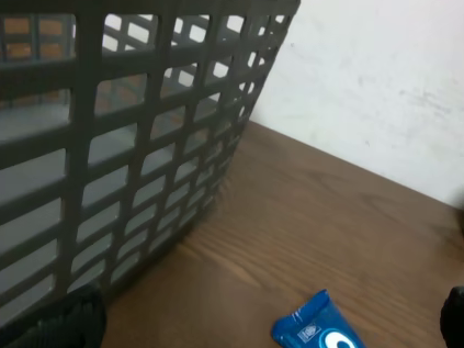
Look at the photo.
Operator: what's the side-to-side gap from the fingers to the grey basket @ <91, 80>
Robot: 5.9cm to the left
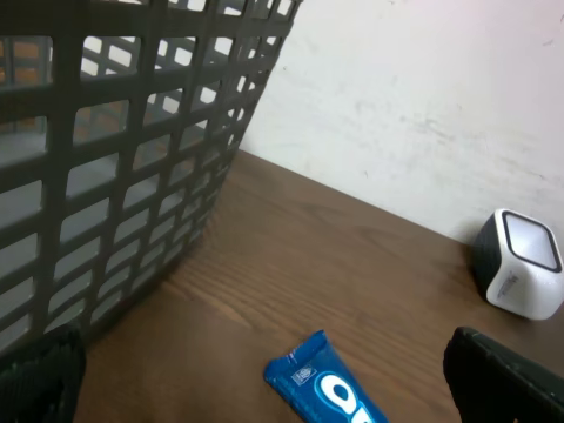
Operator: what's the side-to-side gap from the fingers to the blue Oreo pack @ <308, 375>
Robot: 3.4cm to the right
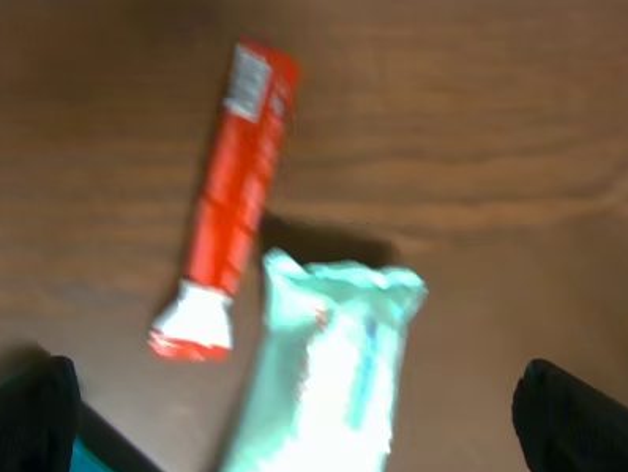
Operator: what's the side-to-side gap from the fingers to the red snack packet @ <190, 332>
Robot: 4.5cm to the left
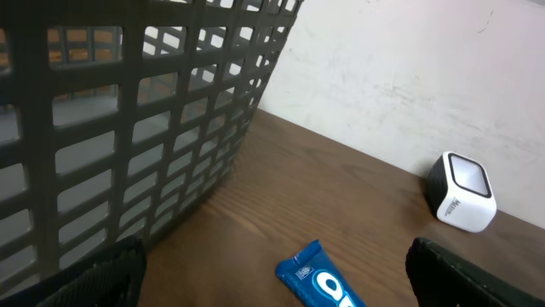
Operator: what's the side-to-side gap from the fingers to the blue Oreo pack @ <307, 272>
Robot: 3.4cm to the right
